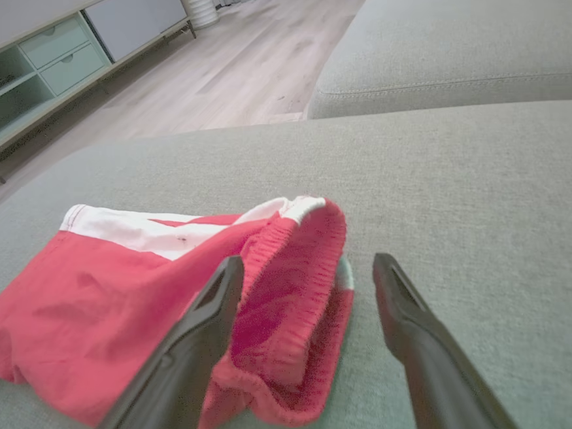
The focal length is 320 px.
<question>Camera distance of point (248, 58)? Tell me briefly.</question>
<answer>Point (248, 58) has a depth from the camera of 1.985 meters.</answer>
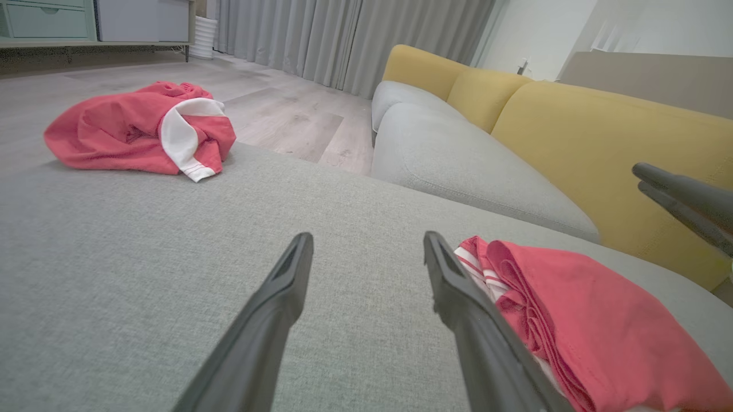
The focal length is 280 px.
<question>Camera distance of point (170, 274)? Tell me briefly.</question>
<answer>Point (170, 274) has a depth from the camera of 0.189 meters.</answer>
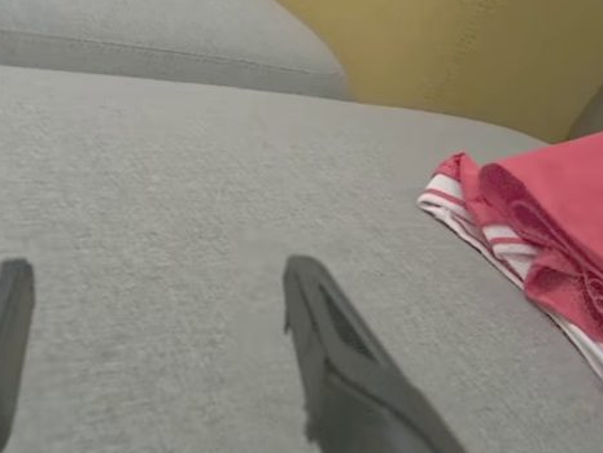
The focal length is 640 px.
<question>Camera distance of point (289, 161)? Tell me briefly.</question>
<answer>Point (289, 161) has a depth from the camera of 0.309 meters.</answer>
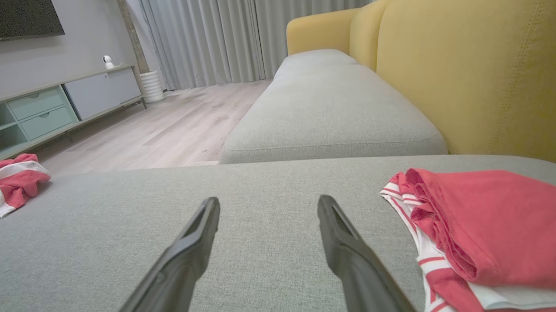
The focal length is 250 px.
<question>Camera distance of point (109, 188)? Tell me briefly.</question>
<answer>Point (109, 188) has a depth from the camera of 0.417 meters.</answer>
